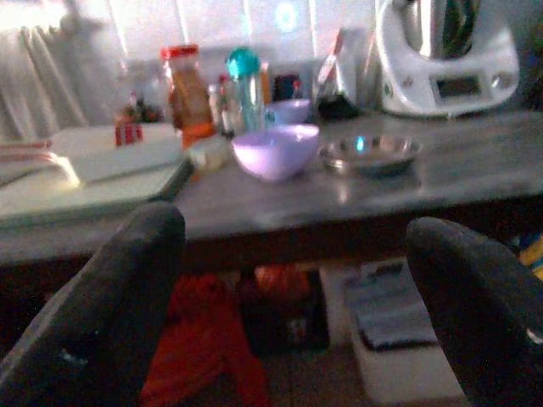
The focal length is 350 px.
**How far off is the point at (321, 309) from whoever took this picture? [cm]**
105.2

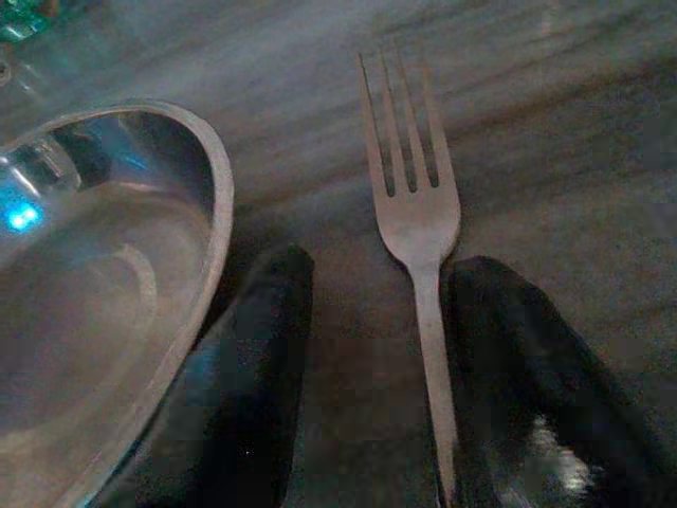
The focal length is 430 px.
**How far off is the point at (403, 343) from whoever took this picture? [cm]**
9.1

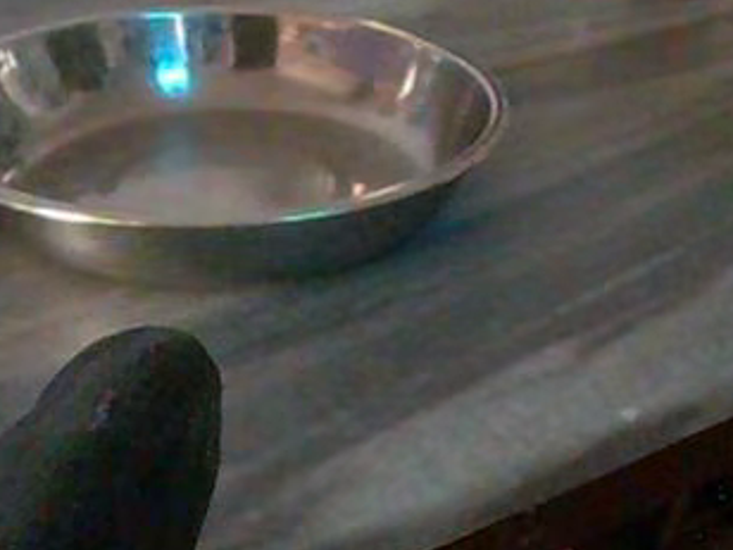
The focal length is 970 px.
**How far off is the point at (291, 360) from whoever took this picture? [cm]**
20.7

